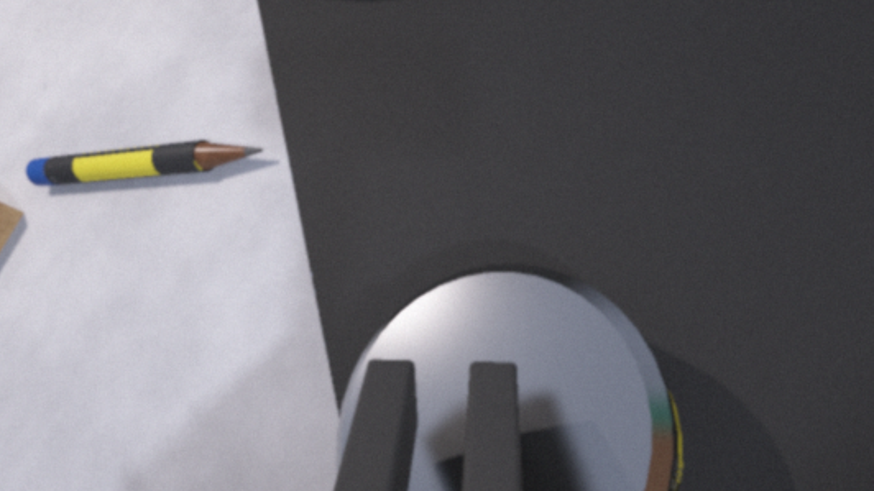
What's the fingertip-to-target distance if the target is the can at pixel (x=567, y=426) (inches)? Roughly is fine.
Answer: 1in
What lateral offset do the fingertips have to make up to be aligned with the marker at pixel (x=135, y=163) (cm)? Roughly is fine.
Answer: left by 14cm
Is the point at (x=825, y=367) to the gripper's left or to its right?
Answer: right
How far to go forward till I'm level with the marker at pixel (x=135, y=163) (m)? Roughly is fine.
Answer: 0.14m
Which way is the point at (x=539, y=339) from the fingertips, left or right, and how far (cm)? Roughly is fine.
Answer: right by 2cm
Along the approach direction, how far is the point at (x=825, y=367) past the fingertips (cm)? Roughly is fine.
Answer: 2cm
